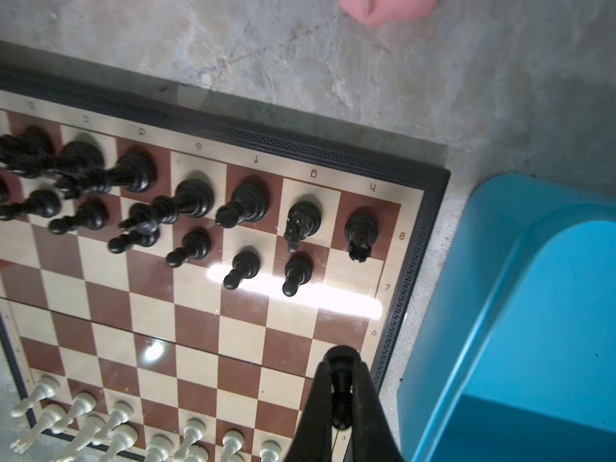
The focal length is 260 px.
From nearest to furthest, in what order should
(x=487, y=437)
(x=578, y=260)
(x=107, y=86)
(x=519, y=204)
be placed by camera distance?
(x=519, y=204) → (x=578, y=260) → (x=107, y=86) → (x=487, y=437)

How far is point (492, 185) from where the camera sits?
12.1 centimetres

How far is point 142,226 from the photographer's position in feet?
0.384

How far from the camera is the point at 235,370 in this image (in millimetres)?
193

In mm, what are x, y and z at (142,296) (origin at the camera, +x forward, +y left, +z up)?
(187, 107, -40)

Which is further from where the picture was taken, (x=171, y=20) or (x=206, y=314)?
(x=206, y=314)

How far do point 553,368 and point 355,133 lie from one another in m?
0.194

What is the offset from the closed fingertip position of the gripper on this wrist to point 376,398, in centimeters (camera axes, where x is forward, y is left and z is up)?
(-2.1, -0.8, 0.5)

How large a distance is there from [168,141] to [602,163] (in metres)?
0.226

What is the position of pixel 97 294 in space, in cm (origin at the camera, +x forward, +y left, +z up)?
(19.5, 13.8, -4.0)

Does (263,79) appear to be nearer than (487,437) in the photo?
Yes

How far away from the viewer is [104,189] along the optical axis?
0.439ft

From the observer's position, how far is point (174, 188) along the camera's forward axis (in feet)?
0.509

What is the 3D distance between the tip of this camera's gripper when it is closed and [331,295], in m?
0.063

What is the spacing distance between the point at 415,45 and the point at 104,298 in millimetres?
238

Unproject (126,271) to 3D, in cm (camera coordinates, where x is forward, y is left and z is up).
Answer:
(18.3, 11.3, -2.4)

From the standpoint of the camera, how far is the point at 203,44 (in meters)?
0.142

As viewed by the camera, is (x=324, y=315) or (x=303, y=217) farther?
(x=324, y=315)

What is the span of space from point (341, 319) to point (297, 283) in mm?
41

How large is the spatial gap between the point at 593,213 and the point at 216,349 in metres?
0.210

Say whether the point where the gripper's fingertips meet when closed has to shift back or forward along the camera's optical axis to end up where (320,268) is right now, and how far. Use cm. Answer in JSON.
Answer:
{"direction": "forward", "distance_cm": 5.8}

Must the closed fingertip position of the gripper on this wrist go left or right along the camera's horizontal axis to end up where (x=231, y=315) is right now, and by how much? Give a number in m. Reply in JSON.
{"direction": "left", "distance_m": 0.059}

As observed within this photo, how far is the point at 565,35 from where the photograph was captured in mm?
103

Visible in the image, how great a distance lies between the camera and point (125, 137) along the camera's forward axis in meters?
0.151

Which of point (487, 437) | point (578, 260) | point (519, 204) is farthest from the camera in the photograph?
point (487, 437)

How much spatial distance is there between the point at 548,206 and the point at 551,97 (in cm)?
6.7

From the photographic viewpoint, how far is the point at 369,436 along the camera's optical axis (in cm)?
6.1
